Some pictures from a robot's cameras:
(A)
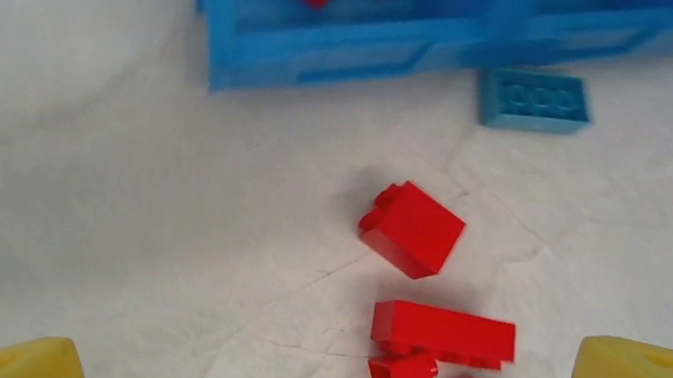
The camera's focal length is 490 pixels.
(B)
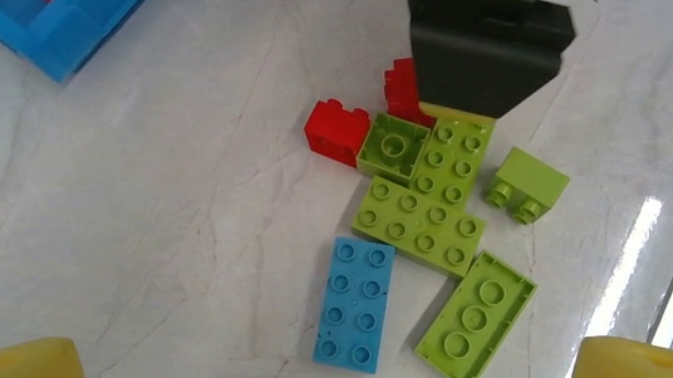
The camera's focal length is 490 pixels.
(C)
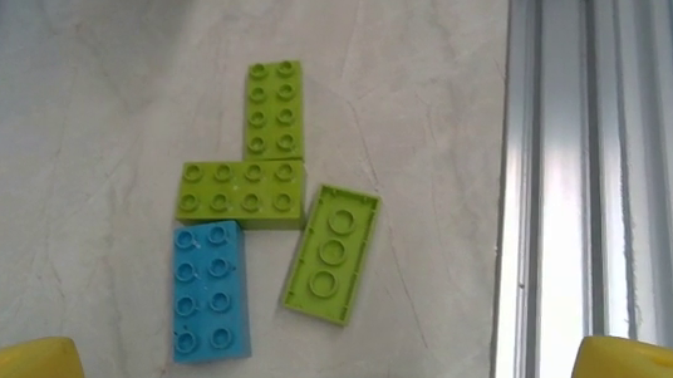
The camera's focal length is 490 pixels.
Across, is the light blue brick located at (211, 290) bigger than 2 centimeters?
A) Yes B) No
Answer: A) Yes
